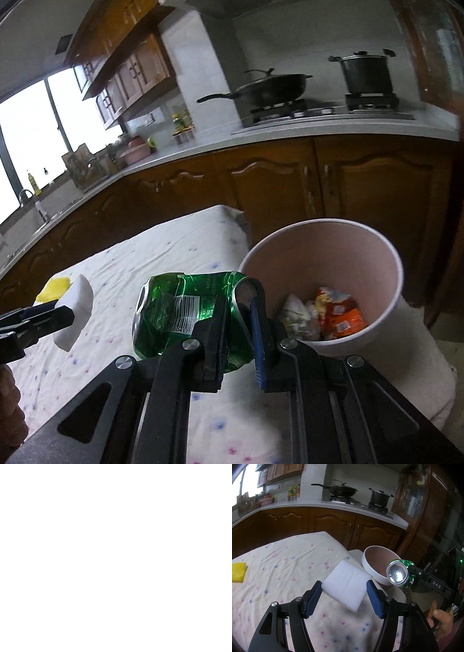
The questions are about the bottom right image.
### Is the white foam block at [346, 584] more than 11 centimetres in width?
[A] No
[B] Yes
[A]

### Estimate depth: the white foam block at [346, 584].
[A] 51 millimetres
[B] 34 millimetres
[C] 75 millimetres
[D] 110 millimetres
[D]

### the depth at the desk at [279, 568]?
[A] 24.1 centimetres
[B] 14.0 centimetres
[A]

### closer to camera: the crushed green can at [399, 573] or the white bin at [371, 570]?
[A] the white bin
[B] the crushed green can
[B]

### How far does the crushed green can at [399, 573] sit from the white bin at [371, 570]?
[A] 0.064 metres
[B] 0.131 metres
[B]

